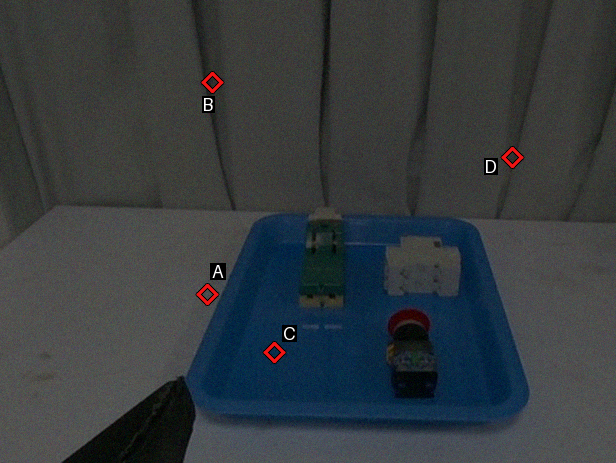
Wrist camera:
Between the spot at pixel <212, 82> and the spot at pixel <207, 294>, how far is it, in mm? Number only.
255
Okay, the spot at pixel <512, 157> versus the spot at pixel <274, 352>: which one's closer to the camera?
spot at pixel <274, 352>
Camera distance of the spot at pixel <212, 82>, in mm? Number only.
696
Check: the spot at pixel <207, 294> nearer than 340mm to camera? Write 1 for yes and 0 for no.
0
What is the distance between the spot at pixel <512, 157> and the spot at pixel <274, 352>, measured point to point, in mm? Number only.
388
